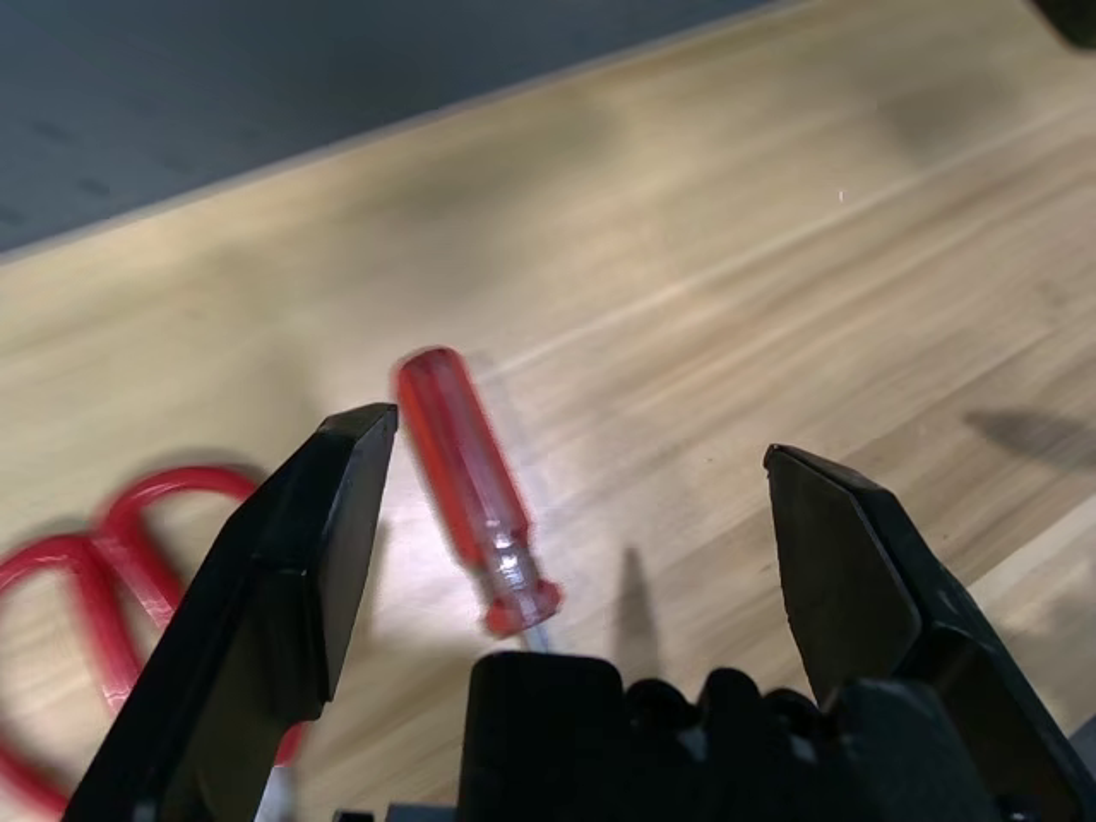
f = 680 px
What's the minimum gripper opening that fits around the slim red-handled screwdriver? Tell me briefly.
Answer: Just about 0.024 metres.
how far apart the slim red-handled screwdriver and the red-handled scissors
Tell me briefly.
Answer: About 0.103 metres apart.
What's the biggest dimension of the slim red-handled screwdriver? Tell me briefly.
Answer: Around 0.086 metres, longest side.
